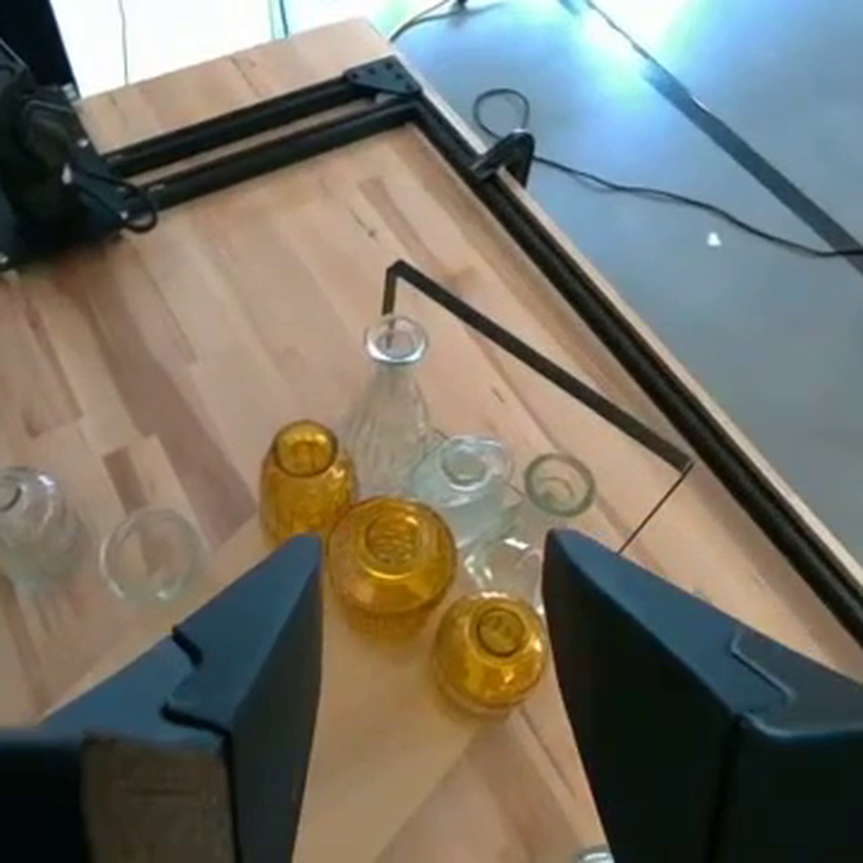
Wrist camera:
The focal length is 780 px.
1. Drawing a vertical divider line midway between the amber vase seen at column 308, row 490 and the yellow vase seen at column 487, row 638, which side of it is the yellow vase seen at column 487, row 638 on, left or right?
right
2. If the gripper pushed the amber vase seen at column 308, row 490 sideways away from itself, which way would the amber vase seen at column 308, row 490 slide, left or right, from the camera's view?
left
